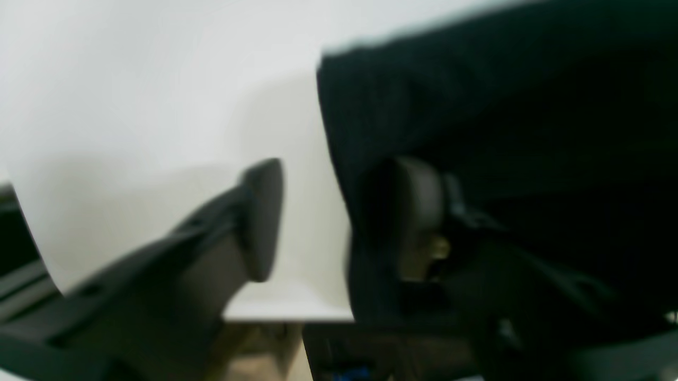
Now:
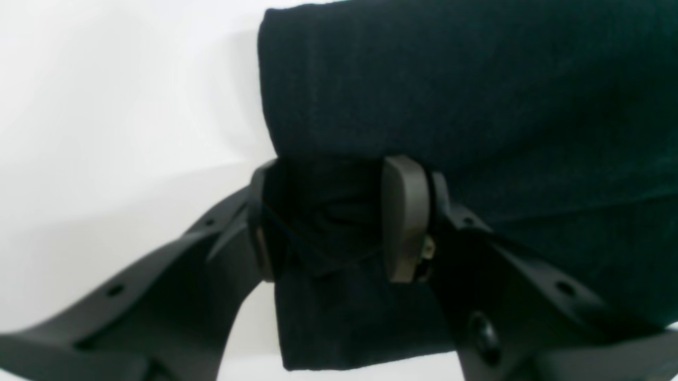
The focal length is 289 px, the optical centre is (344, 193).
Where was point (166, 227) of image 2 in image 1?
[294, 66]
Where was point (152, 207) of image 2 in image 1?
[283, 47]
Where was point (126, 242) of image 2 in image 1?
[260, 84]
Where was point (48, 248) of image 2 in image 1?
[198, 94]
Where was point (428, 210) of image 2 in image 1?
on the gripper
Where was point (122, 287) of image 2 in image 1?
on the gripper
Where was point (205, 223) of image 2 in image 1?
on the gripper
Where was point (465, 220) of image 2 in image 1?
on the gripper
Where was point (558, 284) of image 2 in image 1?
on the gripper
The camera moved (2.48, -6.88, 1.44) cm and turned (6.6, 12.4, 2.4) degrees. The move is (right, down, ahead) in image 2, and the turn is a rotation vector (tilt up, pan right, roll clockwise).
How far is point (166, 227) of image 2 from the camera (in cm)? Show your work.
In image 1: (294, 66)
Lens distortion: small
Without the rotation = (294, 66) rotated by (-6.6, -12.4, -2.4) degrees = (225, 101)
Disparity in y = 101 − 227 = -126 px
Pixels from centre = 101 − 193 = -92 px
Depth = (focal length × move down − pixels from centre × move ahead) ÷ disparity = (289 × (-6.88) − (-92) × 1.44) ÷ (-126) = (-1988.32 − (-132.48)) ÷ (-126) = -1855.84 ÷ (-126) = 14.7 cm
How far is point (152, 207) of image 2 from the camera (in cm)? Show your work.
In image 1: (283, 47)
Lens distortion: small
Without the rotation = (283, 47) rotated by (-6.6, -12.4, -2.4) degrees = (213, 82)
Disparity in y = 82 − 207 = -125 px
Pixels from centre = 82 − 193 = -111 px
Depth = (focal length × move down − pixels from centre × move ahead) ÷ disparity = (289 × (-6.88) − (-111) × 1.44) ÷ (-125) = (-1988.32 − (-159.84)) ÷ (-125) = -1828.48 ÷ (-125) = 14.6 cm
